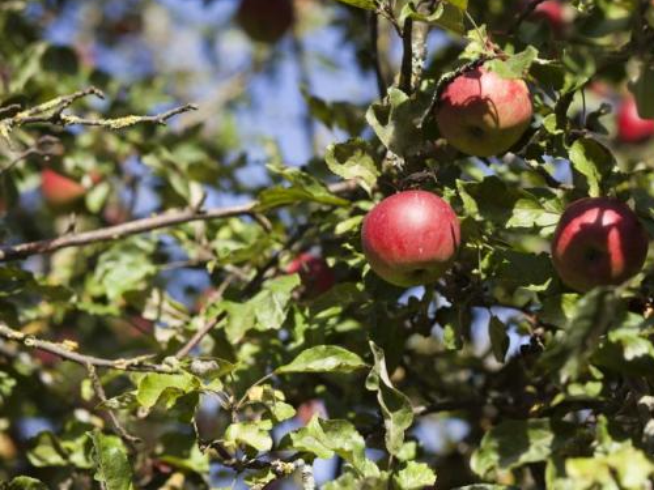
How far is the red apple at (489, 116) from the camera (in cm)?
220.8
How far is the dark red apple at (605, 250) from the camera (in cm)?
212.3
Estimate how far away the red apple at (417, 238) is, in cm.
216.9
